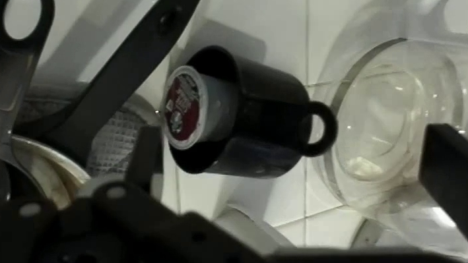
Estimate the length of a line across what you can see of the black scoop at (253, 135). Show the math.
Physical span ≈ 6.4 cm
Edges: (244, 176), (269, 66)
Apparent span = sqrt((269 - 244)^2 + (176 - 66)^2) = 113 px
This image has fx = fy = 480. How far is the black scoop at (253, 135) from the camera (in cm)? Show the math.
Distance from the camera = focal length * physical span / apparent span = 480 * 6.4 / 113 = 27.2 cm
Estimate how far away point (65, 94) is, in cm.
28.0
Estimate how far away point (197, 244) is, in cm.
8.9
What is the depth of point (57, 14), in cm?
27.5
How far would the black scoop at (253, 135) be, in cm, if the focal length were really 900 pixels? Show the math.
Distance from the camera = focal length * physical span / apparent span = 900 * 6.4 / 113 = 51.0 cm
